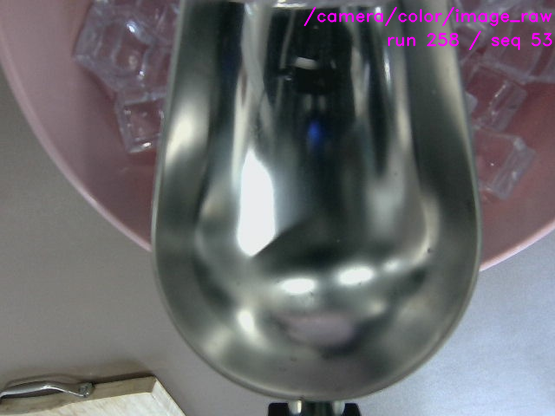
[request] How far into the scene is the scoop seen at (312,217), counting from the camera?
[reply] roughly 13.6 cm
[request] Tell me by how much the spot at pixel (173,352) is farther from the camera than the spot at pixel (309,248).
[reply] roughly 21.0 cm
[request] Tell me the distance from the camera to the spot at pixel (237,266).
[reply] roughly 13.4 cm
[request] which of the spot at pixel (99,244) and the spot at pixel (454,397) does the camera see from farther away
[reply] the spot at pixel (454,397)
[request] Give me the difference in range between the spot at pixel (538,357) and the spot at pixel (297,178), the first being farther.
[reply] roughly 20.7 cm
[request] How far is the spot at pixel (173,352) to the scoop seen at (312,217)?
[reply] roughly 26.4 cm
